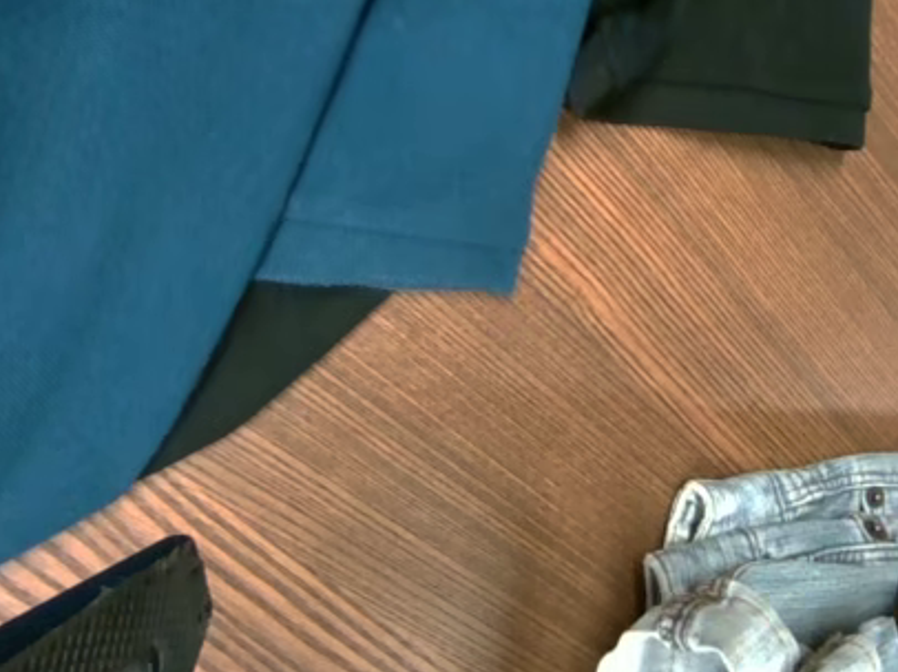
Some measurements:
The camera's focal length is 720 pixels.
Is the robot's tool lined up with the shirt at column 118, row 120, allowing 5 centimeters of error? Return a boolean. False
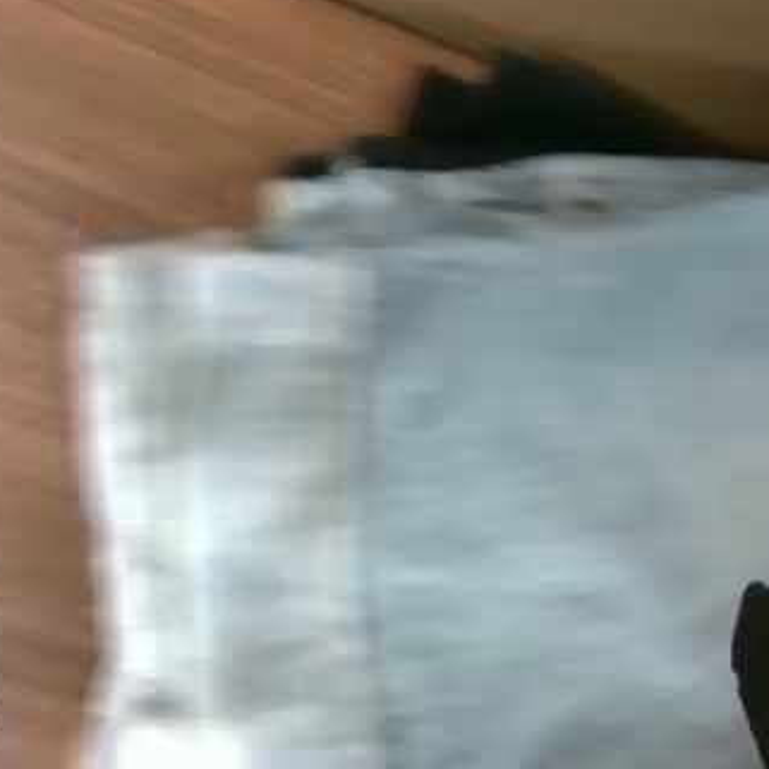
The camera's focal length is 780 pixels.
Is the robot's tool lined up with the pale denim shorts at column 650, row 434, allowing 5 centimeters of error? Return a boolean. False
